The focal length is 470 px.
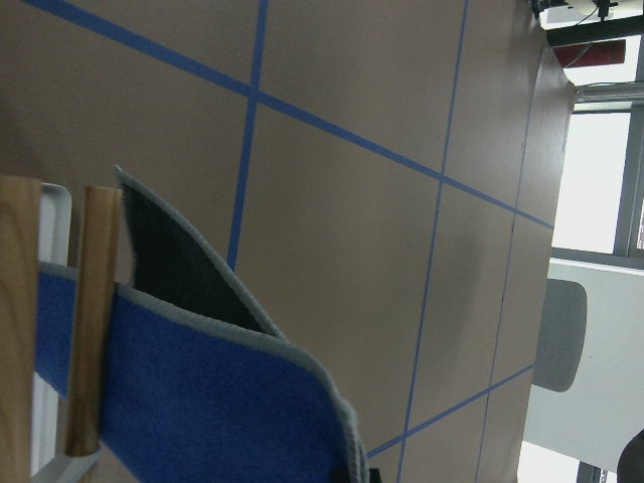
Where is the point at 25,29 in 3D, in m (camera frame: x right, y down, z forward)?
(-0.166, -0.120, 0.259)

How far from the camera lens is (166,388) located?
0.18 metres

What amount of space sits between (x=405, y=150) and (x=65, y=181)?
16.87 inches

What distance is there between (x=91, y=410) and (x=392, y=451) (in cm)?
57.8

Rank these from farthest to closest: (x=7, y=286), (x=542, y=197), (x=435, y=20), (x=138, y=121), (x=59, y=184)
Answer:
(x=542, y=197)
(x=435, y=20)
(x=138, y=121)
(x=59, y=184)
(x=7, y=286)

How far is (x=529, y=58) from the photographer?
3.220 feet

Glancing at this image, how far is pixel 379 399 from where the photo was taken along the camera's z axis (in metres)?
0.64

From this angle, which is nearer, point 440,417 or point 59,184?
point 59,184

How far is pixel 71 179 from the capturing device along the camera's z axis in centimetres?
28.9

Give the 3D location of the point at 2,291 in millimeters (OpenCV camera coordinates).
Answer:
(-101, 15, 147)

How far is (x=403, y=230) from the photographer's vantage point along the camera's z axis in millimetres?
635

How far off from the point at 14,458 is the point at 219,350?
7.6 cm

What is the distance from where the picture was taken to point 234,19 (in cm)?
37.3

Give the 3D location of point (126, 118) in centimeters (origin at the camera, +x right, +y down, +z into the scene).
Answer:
(-13.1, -8.4, 31.1)

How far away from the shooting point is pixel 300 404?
150 millimetres

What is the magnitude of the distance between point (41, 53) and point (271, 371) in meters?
0.24

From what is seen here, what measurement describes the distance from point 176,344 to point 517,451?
4.676 ft

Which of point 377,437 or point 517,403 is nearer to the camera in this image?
point 377,437

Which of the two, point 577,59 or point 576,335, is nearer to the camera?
point 577,59

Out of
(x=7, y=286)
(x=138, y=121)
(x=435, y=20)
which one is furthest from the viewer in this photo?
(x=435, y=20)

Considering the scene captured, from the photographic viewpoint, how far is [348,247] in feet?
1.76

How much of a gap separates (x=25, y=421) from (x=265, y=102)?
0.32 meters

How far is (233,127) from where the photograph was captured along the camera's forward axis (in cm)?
38.4
